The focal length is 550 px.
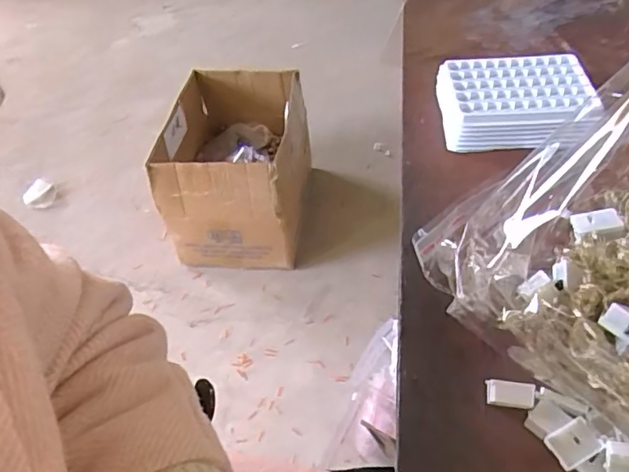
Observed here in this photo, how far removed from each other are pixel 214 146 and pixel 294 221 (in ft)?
1.173

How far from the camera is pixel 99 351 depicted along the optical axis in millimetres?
324

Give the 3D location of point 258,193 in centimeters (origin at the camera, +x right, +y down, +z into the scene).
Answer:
(-11.0, -8.7, 112.6)

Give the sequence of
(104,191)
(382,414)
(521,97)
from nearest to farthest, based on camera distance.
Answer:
(521,97), (382,414), (104,191)

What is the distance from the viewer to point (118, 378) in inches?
12.09

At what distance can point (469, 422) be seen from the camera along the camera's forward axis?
1.068ft

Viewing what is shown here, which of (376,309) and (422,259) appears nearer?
(422,259)

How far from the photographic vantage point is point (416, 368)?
1.152 ft

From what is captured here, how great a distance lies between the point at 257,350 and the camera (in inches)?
46.99

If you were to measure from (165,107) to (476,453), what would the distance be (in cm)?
166.0

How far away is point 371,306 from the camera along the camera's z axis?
4.043 ft

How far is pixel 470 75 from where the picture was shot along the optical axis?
0.494 meters

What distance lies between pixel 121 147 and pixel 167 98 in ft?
0.844

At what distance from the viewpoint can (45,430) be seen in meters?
0.228

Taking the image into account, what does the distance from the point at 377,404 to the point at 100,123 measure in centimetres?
145.6

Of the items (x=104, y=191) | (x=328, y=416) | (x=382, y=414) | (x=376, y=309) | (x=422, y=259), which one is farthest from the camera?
(x=104, y=191)

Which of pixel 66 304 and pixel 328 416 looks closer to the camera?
pixel 66 304

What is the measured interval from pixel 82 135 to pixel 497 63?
1.521 meters

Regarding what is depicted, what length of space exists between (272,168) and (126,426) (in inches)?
33.69

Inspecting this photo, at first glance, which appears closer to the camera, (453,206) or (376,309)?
(453,206)

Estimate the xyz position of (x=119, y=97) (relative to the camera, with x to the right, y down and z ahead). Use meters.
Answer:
(-0.658, -0.473, 1.921)

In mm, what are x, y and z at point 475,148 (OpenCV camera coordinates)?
(141, -77, 474)

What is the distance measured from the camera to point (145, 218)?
1476 mm
